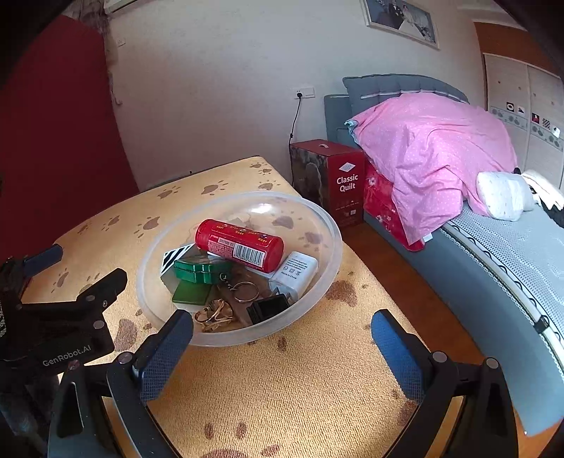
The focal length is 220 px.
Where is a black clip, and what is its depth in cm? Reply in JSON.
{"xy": [270, 307], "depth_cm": 16.4}
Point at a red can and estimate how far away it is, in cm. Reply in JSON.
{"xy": [240, 245], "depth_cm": 19.2}
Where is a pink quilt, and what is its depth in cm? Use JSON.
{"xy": [433, 155], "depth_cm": 72.7}
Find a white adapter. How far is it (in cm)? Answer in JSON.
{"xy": [294, 270], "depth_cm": 19.7}
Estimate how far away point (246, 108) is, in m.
1.304
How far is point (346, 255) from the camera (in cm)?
23.8
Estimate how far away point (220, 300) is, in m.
0.177
